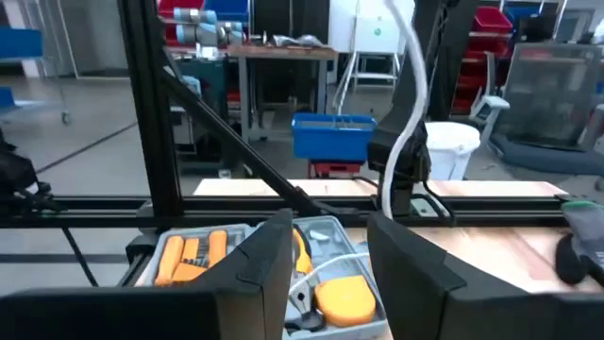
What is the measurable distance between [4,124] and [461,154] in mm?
4664

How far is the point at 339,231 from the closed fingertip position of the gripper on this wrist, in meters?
0.334

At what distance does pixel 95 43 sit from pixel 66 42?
0.391 m

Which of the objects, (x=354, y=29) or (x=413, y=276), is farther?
(x=354, y=29)

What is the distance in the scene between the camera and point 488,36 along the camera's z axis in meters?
3.586

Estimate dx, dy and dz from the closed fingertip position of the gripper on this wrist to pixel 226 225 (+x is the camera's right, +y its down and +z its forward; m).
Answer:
(-0.120, 0.059, 0.330)

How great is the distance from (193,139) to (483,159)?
82.70 inches

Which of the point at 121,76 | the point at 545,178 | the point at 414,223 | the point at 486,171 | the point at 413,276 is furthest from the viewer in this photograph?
the point at 121,76

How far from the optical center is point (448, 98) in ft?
12.587

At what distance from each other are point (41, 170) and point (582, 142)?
3.860 metres

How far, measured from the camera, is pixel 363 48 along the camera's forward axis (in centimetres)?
419.9

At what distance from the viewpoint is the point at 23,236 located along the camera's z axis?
1.624 m

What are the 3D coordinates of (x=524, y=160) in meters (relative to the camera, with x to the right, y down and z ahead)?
(1.197, -0.062, 1.639)

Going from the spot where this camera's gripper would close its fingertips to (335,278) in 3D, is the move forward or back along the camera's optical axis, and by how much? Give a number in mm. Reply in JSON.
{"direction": "forward", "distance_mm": 234}

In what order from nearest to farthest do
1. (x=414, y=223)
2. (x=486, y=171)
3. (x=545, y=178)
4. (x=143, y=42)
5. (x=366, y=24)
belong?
(x=143, y=42) → (x=414, y=223) → (x=545, y=178) → (x=486, y=171) → (x=366, y=24)

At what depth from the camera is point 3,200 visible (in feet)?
1.444

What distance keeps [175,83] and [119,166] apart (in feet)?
8.271

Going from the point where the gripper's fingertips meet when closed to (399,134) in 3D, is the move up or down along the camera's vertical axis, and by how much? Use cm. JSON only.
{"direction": "up", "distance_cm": 7.2}

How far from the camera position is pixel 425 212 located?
19.17 inches

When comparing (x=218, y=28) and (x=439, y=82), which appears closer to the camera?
(x=218, y=28)

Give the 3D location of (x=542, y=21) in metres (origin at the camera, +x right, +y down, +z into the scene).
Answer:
(2.641, -1.661, 3.343)

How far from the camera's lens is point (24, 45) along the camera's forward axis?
3.091m

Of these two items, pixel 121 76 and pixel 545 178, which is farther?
pixel 121 76

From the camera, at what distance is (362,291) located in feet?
1.057

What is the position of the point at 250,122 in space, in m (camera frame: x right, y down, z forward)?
(-0.428, -0.400, 2.482)

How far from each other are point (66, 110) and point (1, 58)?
844 mm

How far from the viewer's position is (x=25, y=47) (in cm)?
310.2
